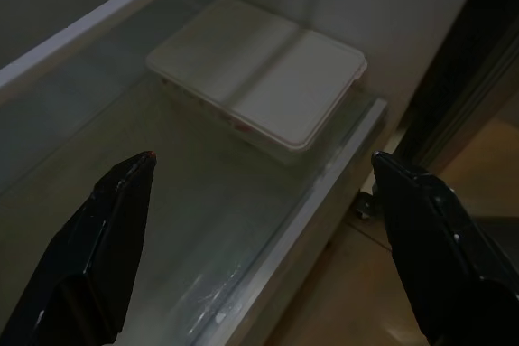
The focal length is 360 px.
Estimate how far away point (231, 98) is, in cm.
35.3
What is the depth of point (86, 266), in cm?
6.5
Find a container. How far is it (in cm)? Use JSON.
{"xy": [268, 77], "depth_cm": 36.1}
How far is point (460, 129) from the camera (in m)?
0.392
